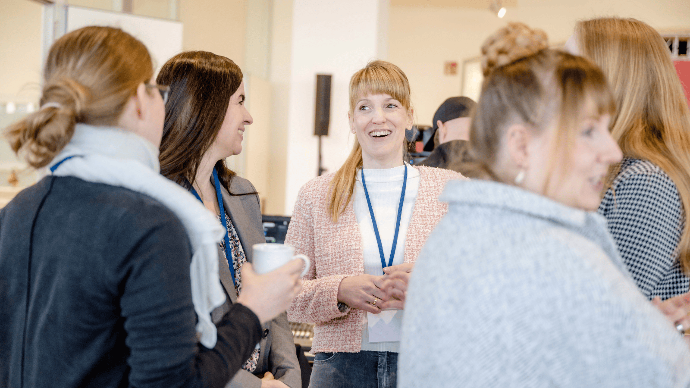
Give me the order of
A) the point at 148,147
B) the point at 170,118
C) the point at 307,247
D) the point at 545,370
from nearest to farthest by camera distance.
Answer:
the point at 545,370, the point at 148,147, the point at 170,118, the point at 307,247

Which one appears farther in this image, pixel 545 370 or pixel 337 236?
pixel 337 236

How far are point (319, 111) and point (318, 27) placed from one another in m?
0.72

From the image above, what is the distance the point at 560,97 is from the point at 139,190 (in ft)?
2.41

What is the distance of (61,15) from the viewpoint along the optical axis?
13.2ft

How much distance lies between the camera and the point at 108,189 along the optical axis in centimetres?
88

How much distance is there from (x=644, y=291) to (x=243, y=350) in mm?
827

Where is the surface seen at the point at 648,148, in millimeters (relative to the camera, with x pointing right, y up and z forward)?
(678, 102, 1152)

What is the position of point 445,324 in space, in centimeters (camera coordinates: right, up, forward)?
(16, -20, 80)

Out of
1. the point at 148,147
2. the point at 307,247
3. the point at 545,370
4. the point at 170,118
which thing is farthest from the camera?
the point at 307,247

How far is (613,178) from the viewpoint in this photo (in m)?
1.12

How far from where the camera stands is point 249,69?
7.18 meters

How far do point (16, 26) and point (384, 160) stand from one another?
3.75 m

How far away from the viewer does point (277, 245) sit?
1.08 meters

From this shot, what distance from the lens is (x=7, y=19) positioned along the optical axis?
4051mm

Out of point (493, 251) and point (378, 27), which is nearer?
point (493, 251)

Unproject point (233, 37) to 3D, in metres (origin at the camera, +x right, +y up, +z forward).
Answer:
(-1.46, 2.03, 6.71)

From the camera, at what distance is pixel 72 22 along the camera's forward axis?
13.2 feet

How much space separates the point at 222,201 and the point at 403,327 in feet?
2.82

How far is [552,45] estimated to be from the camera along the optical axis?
597cm

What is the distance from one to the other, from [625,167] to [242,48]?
6.50 metres

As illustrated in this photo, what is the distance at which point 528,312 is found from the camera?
2.42 feet
